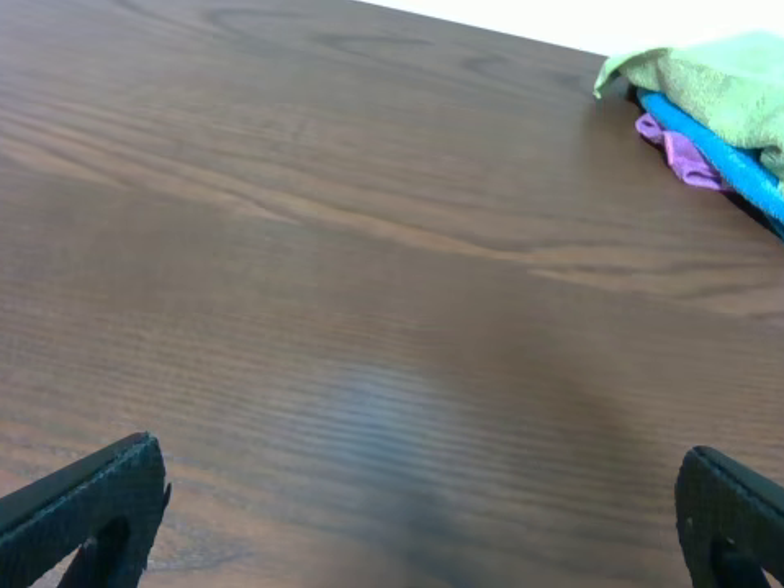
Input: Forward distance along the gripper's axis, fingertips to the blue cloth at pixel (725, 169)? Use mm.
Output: 326
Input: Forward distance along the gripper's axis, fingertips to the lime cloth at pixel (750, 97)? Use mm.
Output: 345
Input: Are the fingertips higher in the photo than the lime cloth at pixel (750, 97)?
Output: no
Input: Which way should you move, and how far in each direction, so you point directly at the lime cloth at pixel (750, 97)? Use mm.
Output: right 245; up 40
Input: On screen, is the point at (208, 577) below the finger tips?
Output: yes
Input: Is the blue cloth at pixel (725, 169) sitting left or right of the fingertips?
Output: right
